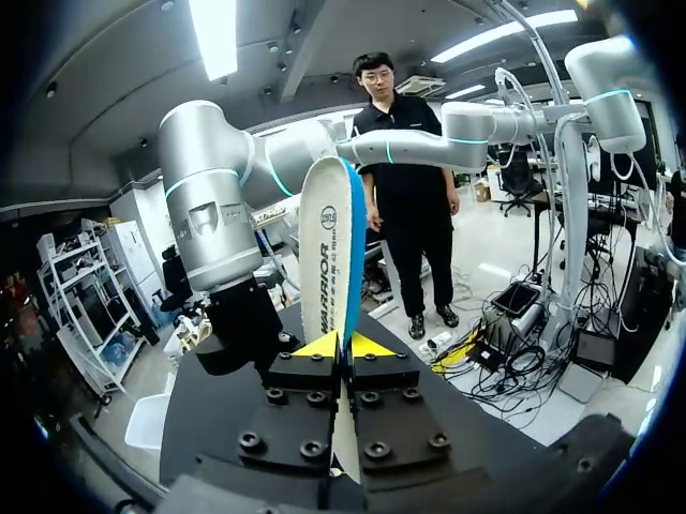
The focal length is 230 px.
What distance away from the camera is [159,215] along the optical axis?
142.49 inches

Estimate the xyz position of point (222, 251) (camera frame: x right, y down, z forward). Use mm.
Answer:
(-123, -1, 204)

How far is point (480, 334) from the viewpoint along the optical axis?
3.484 ft

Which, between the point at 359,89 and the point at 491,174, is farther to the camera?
the point at 359,89

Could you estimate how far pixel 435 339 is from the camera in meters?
1.329

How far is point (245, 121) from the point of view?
146.25 inches

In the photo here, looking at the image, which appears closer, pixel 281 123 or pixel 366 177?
pixel 366 177

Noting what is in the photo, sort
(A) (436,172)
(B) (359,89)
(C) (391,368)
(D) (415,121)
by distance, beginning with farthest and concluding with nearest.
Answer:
(B) (359,89)
(A) (436,172)
(D) (415,121)
(C) (391,368)

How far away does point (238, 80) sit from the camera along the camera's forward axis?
9.016 ft

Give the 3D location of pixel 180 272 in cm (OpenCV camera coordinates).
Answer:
(-248.8, 31.4, 276.6)

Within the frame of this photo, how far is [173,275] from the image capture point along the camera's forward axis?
8.894 ft

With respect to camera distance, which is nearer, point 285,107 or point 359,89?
point 285,107

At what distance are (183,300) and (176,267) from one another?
537mm

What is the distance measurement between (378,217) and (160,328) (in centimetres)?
405.3

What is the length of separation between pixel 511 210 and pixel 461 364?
308.2cm

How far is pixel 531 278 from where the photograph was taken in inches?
38.52

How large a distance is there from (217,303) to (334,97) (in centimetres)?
544.1

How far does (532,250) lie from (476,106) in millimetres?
2238

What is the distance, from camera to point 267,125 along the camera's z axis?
3928mm

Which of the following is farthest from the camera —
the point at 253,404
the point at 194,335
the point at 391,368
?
the point at 194,335

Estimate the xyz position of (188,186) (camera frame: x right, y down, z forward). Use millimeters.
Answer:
(-165, -69, 190)

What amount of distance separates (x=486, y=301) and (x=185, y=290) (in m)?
3.664

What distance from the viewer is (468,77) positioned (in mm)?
3613
